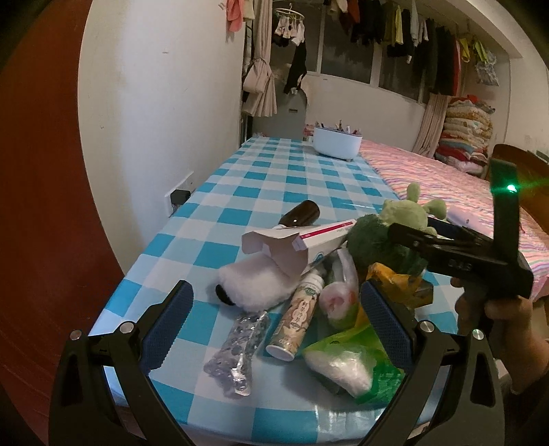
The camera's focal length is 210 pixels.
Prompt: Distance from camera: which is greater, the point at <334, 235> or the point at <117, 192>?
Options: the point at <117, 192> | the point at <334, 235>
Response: the point at <117, 192>

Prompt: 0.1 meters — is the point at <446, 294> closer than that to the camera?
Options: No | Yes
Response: No

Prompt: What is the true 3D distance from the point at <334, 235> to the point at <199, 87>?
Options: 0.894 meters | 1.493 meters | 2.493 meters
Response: 0.894 meters

